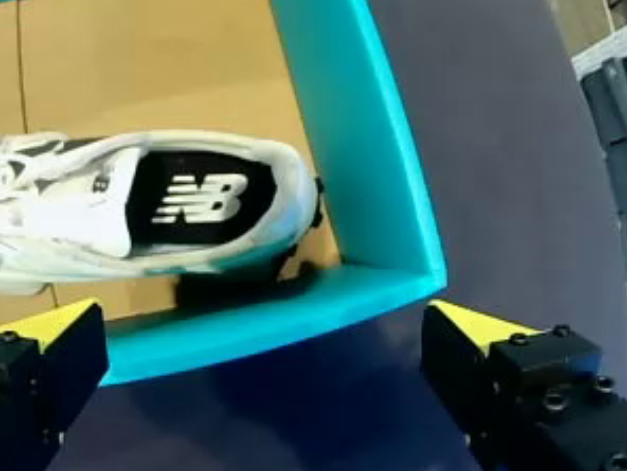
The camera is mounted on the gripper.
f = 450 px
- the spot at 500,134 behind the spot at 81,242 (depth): 7.4 in.
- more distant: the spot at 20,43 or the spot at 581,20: The spot at 581,20.
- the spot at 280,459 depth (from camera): 12.6 in.
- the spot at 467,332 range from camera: 3.8 in.
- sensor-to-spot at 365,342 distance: 13.3 in.
